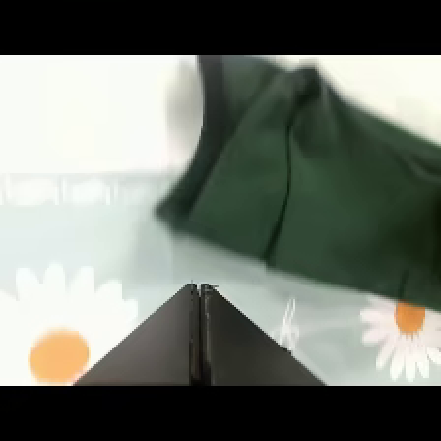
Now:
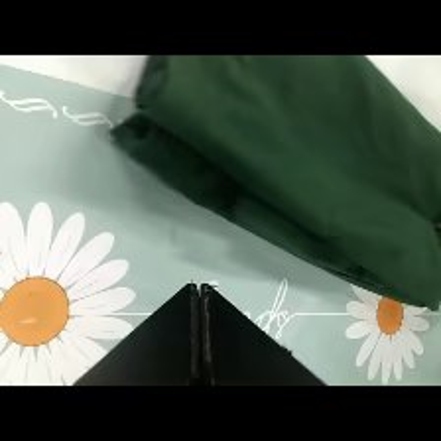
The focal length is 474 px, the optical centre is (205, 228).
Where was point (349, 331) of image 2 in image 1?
[366, 337]
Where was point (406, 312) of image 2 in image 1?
[428, 311]
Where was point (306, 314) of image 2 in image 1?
[318, 326]
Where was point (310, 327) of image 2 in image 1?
[323, 338]
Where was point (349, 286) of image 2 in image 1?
[362, 294]
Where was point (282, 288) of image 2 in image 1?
[290, 305]
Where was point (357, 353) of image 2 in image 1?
[376, 357]
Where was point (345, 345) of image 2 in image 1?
[363, 351]
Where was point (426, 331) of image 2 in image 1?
out of view
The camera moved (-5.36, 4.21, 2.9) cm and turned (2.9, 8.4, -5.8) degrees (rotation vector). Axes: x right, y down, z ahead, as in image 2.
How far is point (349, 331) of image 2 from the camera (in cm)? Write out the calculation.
Match in image 1: (366, 337)
Lens distortion: small
Without the rotation = (366, 337) rotated by (-2.9, -8.4, 5.8) degrees = (281, 370)
Shift in x = 281 - 349 = -68 px
Pixels from centre = 281 - 205 = 76 px
Depth = (focal length * move right - pixels from centre * move ahead) / shift = (474 * (-5.36) - 76 * 2.9) / (-68) = (-2540.64 - 220.4) / (-68) = -2761.04 / (-68) = 40.6 cm
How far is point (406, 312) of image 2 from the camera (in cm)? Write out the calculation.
Match in image 1: (428, 311)
Lens distortion: small
Without the rotation = (428, 311) rotated by (-2.9, -8.4, 5.8) degrees = (340, 349)
Shift in x = 340 - 406 = -66 px
Pixels from centre = 340 - 205 = 135 px
Depth = (focal length * move right - pixels from centre * move ahead) / shift = (474 * (-5.36) - 135 * 2.9) / (-66) = (-2540.64 - 391.5) / (-66) = -2932.14 / (-66) = 44.4 cm
